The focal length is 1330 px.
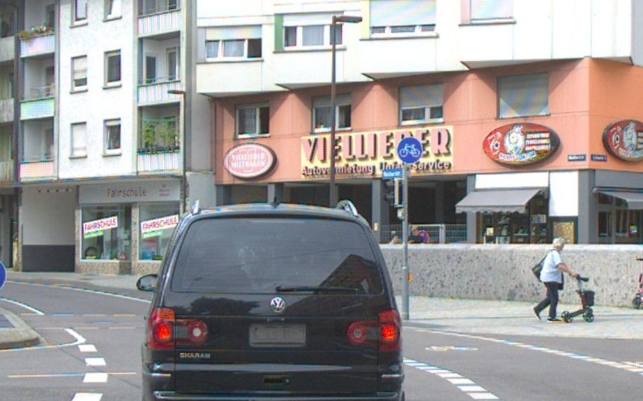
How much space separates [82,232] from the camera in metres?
59.1

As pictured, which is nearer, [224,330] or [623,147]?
[224,330]

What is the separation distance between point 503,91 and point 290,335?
37.2 meters

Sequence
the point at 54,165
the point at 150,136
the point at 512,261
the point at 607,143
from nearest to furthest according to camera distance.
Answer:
the point at 512,261, the point at 607,143, the point at 150,136, the point at 54,165

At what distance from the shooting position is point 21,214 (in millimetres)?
62619

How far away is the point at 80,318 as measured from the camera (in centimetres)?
2886

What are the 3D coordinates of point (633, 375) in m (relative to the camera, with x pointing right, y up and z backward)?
(3.55, -1.90, -15.09)

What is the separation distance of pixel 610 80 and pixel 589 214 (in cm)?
423

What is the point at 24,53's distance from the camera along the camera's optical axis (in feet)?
206

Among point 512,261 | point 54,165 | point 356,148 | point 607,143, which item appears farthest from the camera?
point 54,165

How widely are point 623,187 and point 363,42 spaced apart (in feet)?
33.3

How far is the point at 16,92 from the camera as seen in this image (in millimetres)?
66599

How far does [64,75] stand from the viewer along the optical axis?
60.5 meters

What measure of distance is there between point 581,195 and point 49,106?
28.3 metres

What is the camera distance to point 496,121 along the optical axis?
146 feet

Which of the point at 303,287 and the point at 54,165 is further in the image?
the point at 54,165

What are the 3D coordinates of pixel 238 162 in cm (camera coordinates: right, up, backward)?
(-334, 147, -5356)

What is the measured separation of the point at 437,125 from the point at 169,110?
48.5ft

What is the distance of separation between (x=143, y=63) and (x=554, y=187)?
68.6 feet

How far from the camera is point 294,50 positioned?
4940 centimetres

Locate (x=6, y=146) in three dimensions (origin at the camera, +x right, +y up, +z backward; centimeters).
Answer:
(-1547, 251, -6591)

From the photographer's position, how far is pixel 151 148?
5566cm

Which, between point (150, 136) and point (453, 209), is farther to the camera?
point (150, 136)
